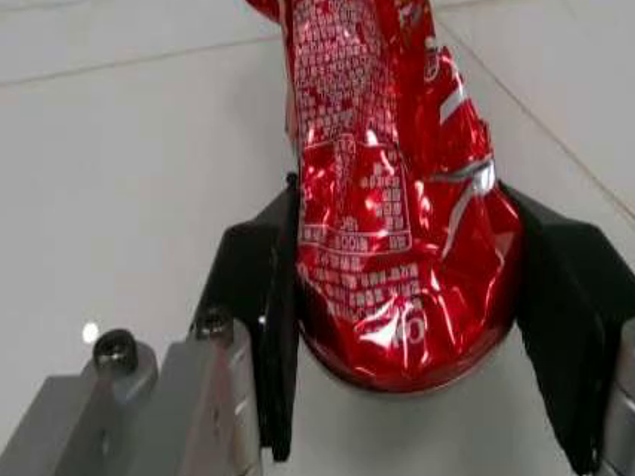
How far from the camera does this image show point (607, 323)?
0.276 feet

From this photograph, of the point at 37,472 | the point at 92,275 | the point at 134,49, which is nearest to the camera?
the point at 37,472

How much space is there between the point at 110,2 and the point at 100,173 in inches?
3.26

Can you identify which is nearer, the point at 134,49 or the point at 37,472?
the point at 37,472

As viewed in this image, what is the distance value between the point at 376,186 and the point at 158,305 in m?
0.080

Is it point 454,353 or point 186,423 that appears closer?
point 186,423

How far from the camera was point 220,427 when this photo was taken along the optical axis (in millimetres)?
82

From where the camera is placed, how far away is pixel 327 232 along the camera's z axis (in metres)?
0.112

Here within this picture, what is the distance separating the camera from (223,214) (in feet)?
0.536

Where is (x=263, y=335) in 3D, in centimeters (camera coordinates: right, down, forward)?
(-1.0, 1.4, 9.1)

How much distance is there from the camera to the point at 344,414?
128mm

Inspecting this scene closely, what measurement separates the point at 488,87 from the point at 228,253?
0.358ft

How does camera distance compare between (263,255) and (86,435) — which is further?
(263,255)

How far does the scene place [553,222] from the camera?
0.107m

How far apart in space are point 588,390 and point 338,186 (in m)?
0.061

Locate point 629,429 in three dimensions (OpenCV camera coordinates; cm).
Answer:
(5.7, 2.6, 8.4)

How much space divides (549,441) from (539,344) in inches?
0.85

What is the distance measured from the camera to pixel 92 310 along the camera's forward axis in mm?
157

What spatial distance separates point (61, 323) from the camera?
0.157 meters

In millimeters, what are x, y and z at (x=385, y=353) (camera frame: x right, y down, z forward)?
(15, 19, 104)

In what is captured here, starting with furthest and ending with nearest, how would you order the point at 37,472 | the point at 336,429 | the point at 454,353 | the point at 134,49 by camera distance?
the point at 134,49 → the point at 336,429 → the point at 454,353 → the point at 37,472

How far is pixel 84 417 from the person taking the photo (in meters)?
0.079

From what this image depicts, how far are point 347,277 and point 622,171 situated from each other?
9.7 centimetres
